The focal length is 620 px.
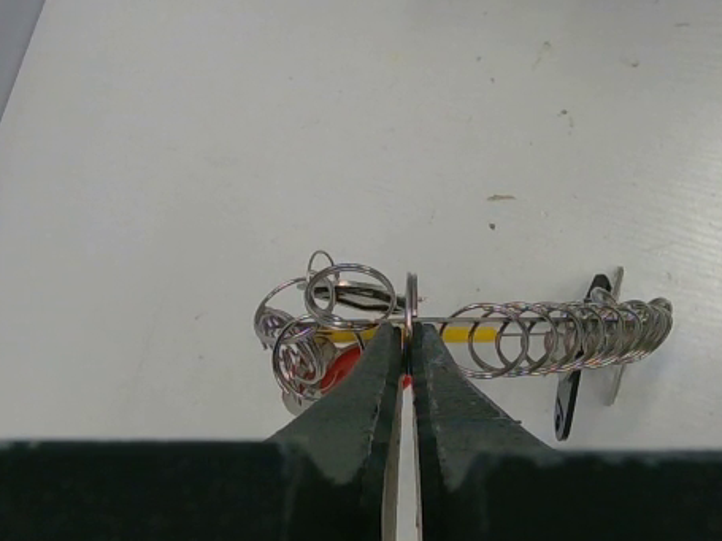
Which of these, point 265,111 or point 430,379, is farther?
point 265,111

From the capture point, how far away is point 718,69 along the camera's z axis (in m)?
0.292

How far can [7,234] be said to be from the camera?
54.2 centimetres

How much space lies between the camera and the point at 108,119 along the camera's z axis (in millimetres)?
504

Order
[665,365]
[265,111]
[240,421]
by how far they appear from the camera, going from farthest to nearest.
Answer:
[265,111] > [240,421] > [665,365]

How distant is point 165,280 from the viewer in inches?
17.61

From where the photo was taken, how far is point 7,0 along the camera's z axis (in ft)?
1.875

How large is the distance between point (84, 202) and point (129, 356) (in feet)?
0.442

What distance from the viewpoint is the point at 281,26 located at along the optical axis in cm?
43.4

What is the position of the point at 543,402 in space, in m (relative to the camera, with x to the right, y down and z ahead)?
(0.092, 0.067, 0.309)

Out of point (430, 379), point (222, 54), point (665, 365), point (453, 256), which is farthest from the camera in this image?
point (222, 54)

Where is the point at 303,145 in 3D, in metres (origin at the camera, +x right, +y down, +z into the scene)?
(-0.037, -0.082, 0.407)

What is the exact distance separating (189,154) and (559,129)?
0.263m

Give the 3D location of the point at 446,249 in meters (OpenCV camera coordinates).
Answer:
(0.048, -0.012, 0.347)

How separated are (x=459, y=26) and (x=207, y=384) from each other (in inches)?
10.85

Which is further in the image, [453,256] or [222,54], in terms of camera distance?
[222,54]

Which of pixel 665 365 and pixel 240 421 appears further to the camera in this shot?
pixel 240 421

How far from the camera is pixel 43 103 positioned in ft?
1.796

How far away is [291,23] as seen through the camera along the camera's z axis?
0.429 meters

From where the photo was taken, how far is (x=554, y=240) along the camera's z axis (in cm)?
31.9

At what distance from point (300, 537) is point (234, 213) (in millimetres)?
402

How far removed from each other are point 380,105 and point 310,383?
10.03 inches

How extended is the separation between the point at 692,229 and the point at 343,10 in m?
0.260
